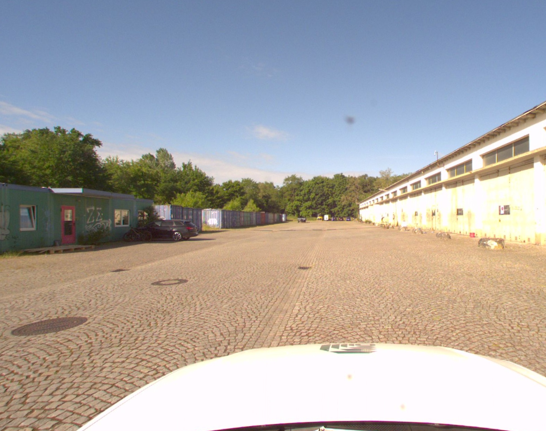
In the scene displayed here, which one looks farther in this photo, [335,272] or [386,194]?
[386,194]

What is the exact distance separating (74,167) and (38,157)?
370cm

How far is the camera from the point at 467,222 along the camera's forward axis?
19.8 meters

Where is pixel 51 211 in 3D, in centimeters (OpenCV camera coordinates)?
(-1070, -19, 1973)

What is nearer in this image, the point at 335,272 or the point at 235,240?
the point at 335,272

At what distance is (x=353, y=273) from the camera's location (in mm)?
8967

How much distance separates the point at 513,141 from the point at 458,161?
6.52 meters

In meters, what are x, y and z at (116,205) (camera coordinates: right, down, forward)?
(-9.95, -0.68, 25.31)

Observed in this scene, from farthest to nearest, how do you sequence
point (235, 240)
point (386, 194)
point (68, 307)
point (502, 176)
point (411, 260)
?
point (386, 194)
point (235, 240)
point (502, 176)
point (411, 260)
point (68, 307)

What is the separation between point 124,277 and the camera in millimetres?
9971

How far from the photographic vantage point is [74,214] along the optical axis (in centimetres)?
2138

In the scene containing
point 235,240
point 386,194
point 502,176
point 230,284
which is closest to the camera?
point 230,284

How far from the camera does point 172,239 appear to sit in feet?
80.0

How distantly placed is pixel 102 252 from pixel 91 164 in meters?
40.9

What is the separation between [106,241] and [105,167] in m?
39.6

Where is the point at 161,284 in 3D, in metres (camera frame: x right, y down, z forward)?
(-2.43, 1.56, 8.52)

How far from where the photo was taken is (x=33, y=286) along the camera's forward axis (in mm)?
9606

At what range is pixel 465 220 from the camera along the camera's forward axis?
66.0ft

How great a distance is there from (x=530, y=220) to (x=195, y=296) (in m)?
14.0

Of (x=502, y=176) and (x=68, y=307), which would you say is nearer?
(x=68, y=307)

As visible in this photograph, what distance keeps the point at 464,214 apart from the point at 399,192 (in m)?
21.4

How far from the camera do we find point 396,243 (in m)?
17.1

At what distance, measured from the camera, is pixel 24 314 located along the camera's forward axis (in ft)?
21.5
